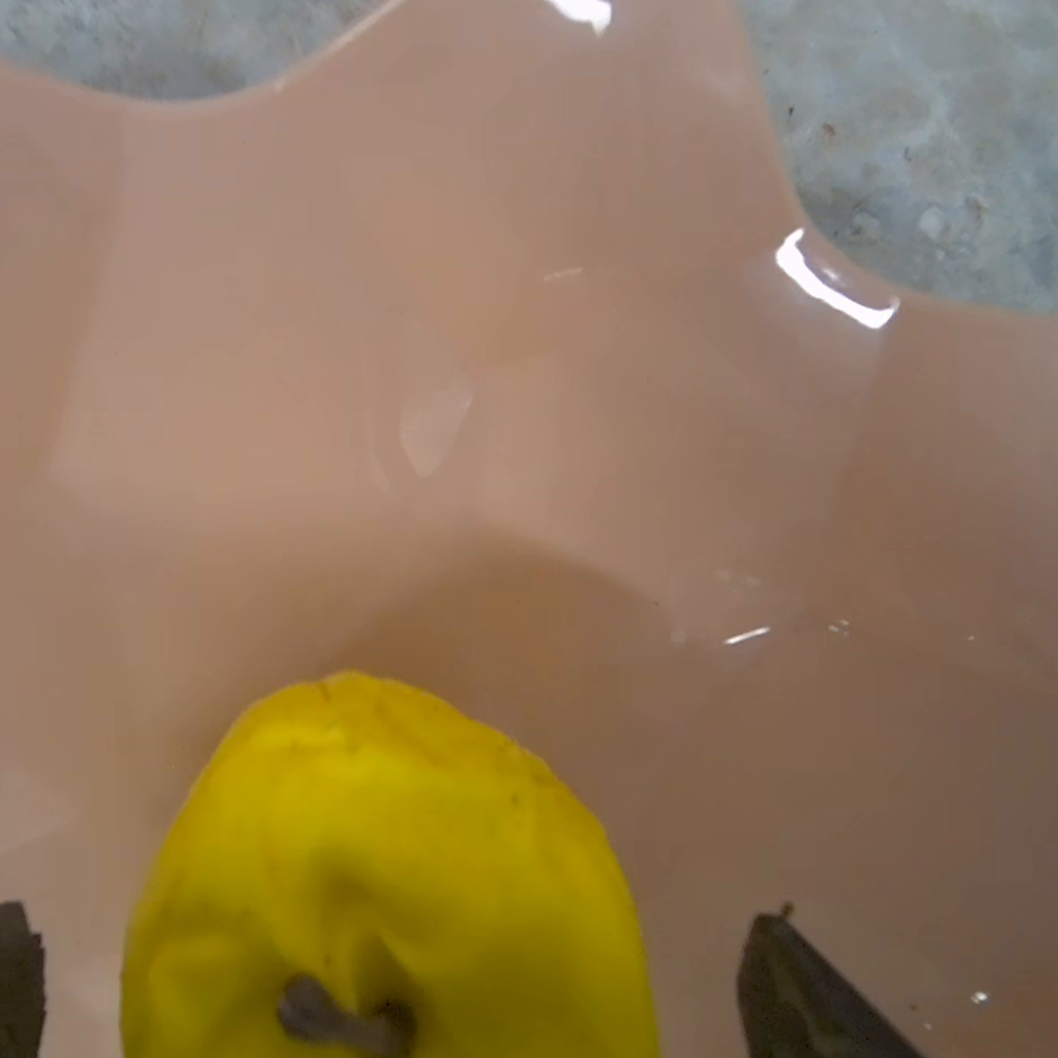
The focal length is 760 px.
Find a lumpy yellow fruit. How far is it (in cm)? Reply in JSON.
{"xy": [388, 912], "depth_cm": 8.1}
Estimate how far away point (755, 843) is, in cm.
14.1
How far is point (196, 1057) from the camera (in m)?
0.08
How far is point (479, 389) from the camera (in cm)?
13.4
